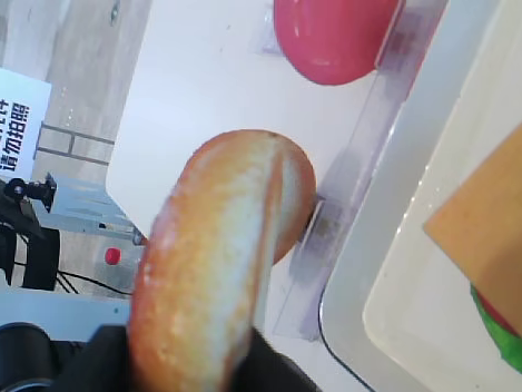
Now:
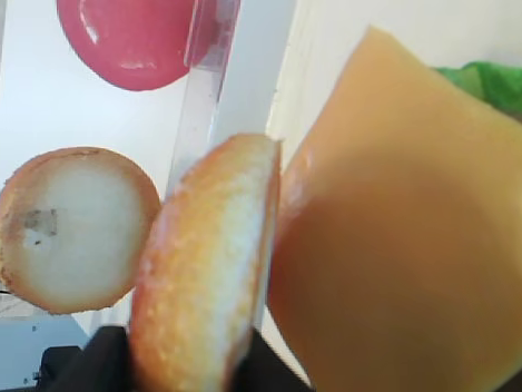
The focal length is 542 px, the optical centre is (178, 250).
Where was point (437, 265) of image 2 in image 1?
out of view
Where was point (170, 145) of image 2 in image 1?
[328, 139]
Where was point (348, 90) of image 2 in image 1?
out of view
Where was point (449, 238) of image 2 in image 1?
out of view
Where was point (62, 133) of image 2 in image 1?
[202, 124]
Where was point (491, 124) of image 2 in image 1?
out of view
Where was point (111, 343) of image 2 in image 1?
on the gripper
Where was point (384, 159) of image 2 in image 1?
out of view
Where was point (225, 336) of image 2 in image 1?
moved
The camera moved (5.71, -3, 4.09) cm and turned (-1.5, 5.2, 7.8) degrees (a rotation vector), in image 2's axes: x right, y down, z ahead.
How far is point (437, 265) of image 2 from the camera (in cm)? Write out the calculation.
Match in image 1: out of view, so can't triangulate
Depth by eye ≈ 12.6 cm
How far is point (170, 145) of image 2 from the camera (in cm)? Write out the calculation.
Match in image 1: (328, 139)
Lens distortion: small
With the camera's turn undone = (328, 139) rotated by (1.5, -5.2, -7.8) degrees = (260, 111)
Disparity in x = 260 - 170 = 90 px
Pixels from centre = 260 - 178 = 82 px
Depth = (focal length · move right - pixels from centre · move ahead) / disparity = (542 · 5.71 - 82 · 4.09) / 90 = (3094.82 - 335.38) / 90 = 2759.44 / 90 = 30.7 cm
